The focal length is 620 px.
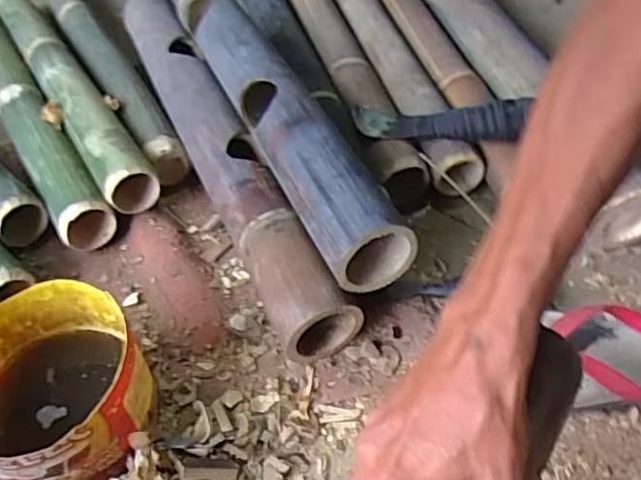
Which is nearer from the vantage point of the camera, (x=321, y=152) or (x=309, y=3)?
(x=321, y=152)

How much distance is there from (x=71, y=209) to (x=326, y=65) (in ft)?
1.225

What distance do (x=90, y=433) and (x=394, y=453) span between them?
0.799ft

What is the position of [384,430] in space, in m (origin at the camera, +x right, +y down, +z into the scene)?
(0.031, 0.094, 0.303)

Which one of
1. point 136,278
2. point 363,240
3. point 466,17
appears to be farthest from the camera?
point 466,17

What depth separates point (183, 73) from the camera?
0.734 meters

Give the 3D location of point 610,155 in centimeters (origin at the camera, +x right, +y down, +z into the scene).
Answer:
(13.7, -4.0, 30.2)

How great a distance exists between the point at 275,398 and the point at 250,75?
340 mm

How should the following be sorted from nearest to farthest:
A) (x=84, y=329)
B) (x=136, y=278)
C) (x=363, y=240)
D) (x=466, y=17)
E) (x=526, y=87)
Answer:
(x=363, y=240) < (x=84, y=329) < (x=136, y=278) < (x=526, y=87) < (x=466, y=17)

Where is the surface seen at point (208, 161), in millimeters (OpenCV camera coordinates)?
(-118, -82, 644)

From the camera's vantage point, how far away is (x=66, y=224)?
62.2 cm

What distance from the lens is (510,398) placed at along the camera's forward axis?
0.283 metres

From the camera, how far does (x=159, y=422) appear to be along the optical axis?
0.516m

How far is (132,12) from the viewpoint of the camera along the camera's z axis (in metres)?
0.855

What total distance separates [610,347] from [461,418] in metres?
0.331

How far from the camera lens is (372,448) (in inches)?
11.80

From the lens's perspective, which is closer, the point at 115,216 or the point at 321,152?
the point at 321,152

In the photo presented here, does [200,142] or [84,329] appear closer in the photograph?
[84,329]

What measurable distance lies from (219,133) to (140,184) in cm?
10.1

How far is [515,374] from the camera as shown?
0.283 metres

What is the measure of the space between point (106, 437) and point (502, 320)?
12.03 inches

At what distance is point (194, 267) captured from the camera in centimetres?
62.6

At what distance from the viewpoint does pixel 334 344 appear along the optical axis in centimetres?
55.6
